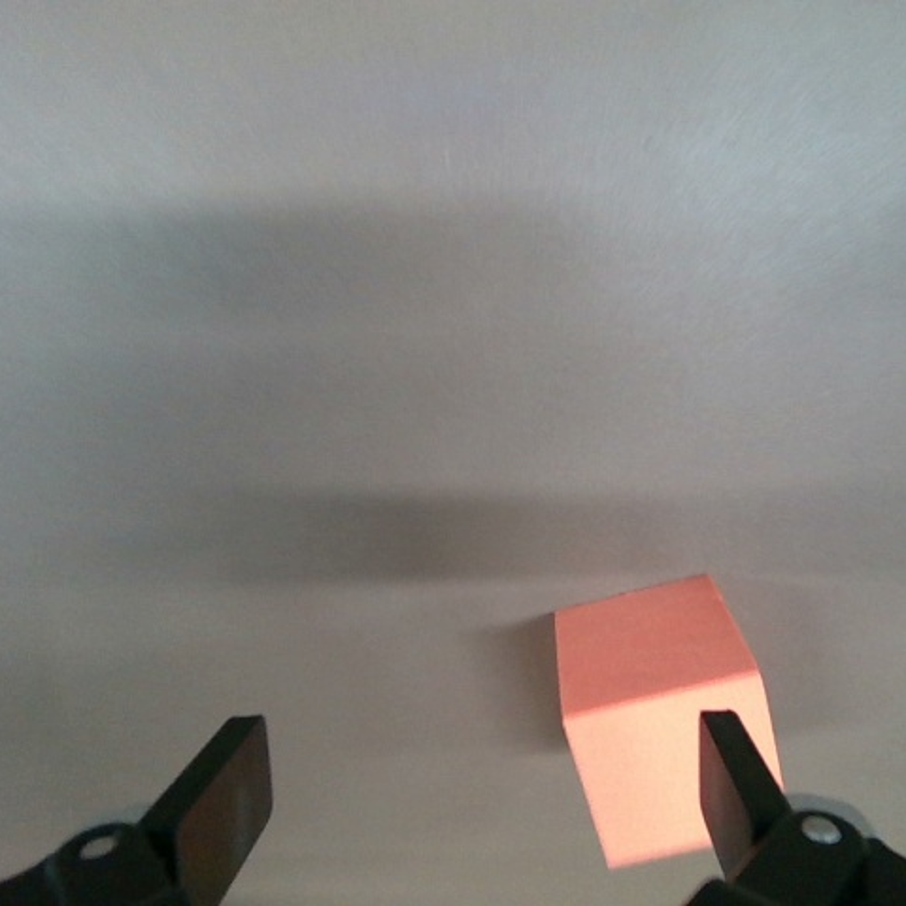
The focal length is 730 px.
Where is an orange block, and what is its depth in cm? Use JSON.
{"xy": [667, 714], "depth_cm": 21.3}
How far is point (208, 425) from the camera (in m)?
0.245
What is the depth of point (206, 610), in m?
0.267
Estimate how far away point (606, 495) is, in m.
0.254
